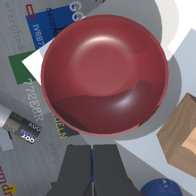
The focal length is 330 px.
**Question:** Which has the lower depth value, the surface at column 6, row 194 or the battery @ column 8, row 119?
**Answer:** Going with the battery @ column 8, row 119.

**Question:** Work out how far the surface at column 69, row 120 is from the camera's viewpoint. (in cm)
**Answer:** Depth: 34.6cm.

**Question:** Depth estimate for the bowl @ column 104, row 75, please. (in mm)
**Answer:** The depth is 355mm.

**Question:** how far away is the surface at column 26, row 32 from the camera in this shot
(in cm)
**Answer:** Approximately 34.1cm.

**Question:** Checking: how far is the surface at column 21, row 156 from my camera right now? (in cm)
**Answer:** It's about 39.3cm away.

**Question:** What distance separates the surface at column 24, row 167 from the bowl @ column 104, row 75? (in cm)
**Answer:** My estimate is 14.9cm.

